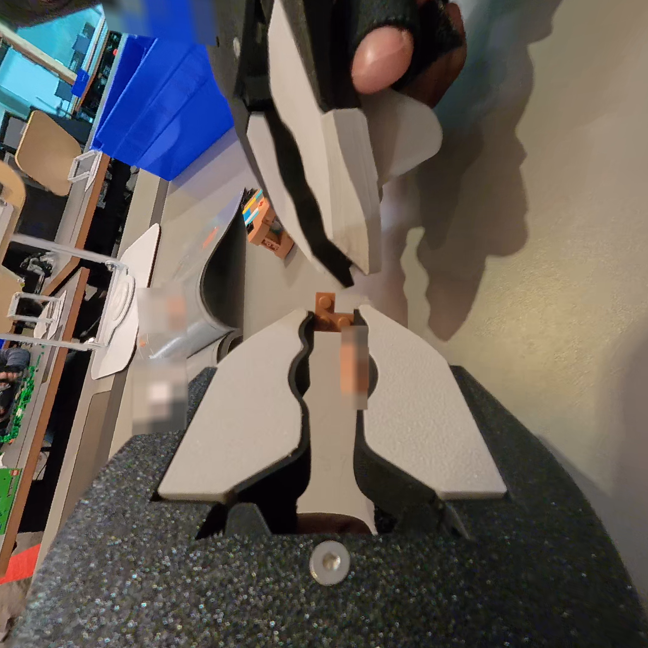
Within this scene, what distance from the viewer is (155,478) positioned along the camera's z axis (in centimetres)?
6.6

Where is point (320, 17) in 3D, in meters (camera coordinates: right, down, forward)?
(-0.001, -0.090, 0.102)

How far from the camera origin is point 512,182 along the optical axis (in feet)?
0.524

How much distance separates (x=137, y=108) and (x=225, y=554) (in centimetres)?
49.4

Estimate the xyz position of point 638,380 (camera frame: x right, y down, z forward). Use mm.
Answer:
(107, 20, 109)

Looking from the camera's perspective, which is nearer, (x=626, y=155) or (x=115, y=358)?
(x=626, y=155)

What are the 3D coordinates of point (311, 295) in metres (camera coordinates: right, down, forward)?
(-0.008, -0.019, 0.236)

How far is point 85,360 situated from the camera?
1667mm

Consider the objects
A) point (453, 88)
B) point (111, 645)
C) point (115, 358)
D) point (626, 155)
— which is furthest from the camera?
point (115, 358)

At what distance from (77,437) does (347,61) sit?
603 mm

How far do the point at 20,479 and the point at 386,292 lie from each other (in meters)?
1.682

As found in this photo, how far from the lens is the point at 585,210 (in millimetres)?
135

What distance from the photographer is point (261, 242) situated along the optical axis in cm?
25.7

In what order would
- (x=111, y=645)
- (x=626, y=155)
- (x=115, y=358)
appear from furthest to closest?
(x=115, y=358) → (x=626, y=155) → (x=111, y=645)

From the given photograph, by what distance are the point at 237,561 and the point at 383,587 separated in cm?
2.2

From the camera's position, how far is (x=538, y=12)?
0.177m

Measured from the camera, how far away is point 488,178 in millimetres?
168

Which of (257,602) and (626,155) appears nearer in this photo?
(257,602)

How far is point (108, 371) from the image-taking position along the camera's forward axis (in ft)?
1.574

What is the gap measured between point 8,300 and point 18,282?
5.51 inches

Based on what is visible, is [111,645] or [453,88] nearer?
[111,645]

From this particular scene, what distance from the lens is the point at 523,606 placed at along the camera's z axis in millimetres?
43

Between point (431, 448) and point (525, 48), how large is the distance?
216 mm
